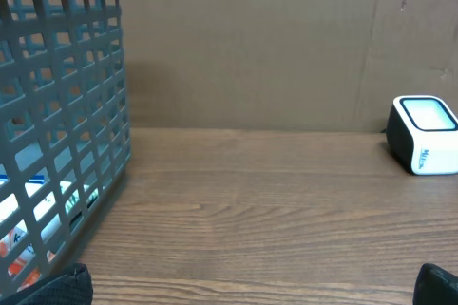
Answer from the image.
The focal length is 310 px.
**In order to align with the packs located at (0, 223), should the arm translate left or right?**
From what I can see, left.

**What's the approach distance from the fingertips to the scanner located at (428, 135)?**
Around 35.6 cm forward.

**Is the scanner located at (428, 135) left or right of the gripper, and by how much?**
26.3 cm to the right, more or less.

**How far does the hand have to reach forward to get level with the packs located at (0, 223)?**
The packs located at (0, 223): 9.3 cm.

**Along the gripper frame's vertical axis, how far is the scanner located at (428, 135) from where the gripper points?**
It's 7.7 cm down.

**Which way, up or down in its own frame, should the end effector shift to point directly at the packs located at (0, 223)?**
It's down in the gripper's frame.

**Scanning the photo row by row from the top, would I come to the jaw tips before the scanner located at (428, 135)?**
No.

